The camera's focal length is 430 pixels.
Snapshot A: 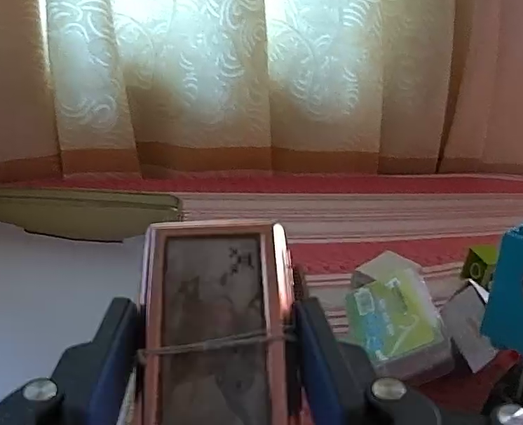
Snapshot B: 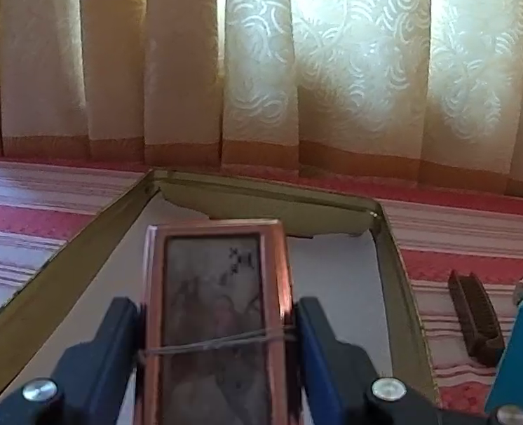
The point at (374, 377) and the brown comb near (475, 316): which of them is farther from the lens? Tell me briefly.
The brown comb near (475, 316) is more distant.

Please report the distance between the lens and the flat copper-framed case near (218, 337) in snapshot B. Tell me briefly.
The depth is 10.7 cm.

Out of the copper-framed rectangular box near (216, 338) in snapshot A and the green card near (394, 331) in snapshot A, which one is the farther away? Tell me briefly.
The green card, it's more distant.

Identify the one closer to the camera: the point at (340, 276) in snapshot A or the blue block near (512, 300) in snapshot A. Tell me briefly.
That's the blue block near (512, 300) in snapshot A.

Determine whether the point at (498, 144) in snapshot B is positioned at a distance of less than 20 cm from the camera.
no

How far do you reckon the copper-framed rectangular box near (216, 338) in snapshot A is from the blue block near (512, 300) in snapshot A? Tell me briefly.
About 9.6 cm.

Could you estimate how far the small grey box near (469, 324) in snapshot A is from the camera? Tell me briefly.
Maybe 20.2 cm.

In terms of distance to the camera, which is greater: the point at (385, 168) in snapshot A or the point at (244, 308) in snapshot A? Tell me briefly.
the point at (385, 168) in snapshot A

